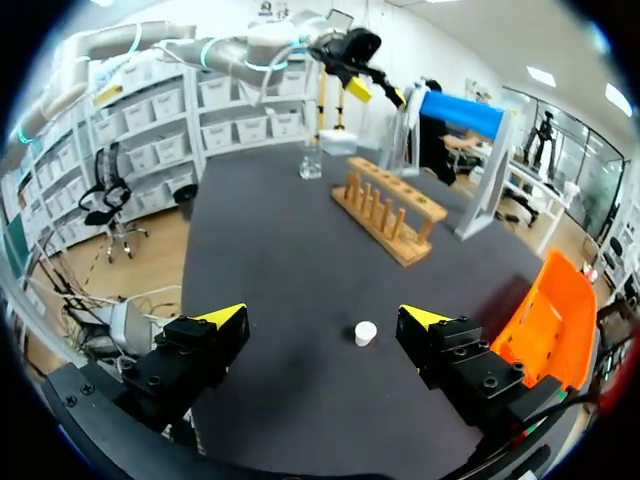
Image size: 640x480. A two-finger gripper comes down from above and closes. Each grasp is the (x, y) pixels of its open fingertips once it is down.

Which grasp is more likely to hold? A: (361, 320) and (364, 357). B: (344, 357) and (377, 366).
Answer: A

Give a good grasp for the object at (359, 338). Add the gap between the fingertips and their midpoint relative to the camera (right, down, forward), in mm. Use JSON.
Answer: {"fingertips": [[344, 337], [380, 338]], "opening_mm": 42, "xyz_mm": [42, 115, 209]}

